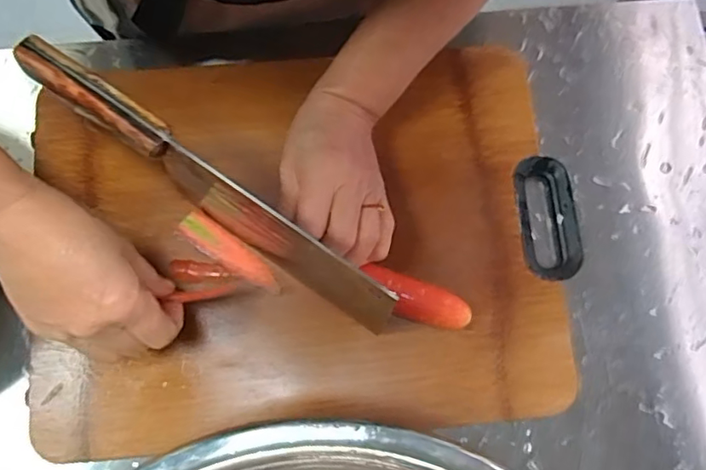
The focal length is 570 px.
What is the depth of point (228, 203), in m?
0.376
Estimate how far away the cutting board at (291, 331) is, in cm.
43.1
